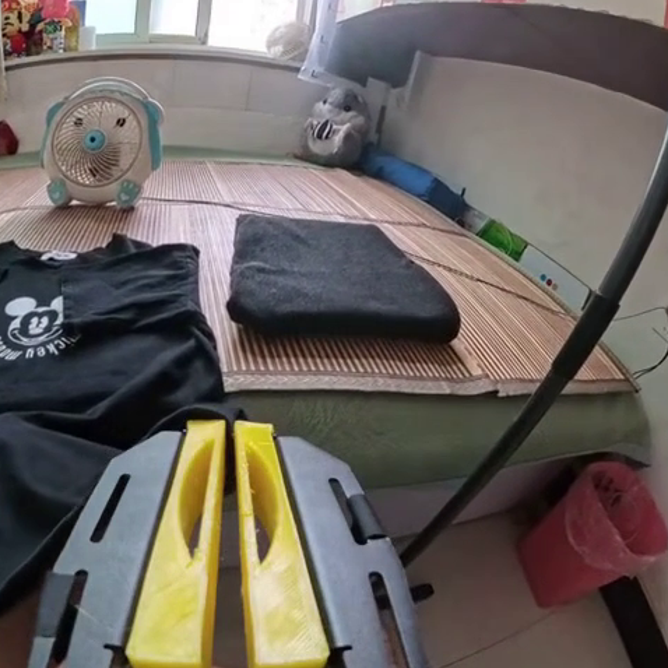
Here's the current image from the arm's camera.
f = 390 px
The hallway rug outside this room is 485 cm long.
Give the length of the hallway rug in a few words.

485 cm

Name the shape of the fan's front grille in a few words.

Round, like a circle

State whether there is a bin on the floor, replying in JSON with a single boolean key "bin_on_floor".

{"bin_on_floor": true}

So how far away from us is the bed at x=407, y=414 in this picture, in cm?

About 54.0 centimeters from the camera.

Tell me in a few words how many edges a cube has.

12 edges

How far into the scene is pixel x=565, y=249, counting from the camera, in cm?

Roughly 131.2 centimeters.

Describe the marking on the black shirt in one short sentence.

It has a white Mickey Mouse face with lettering beneath it.

